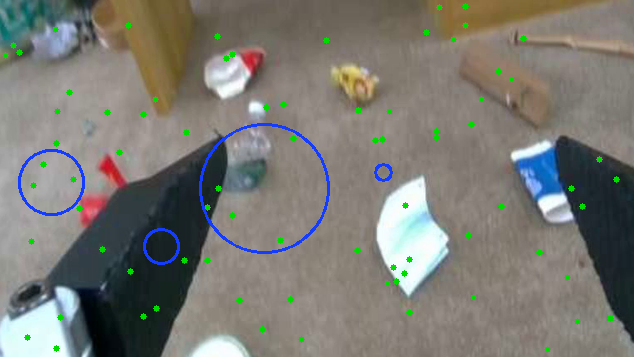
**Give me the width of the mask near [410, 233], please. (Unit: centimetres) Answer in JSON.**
{"value_cm": 9.4}

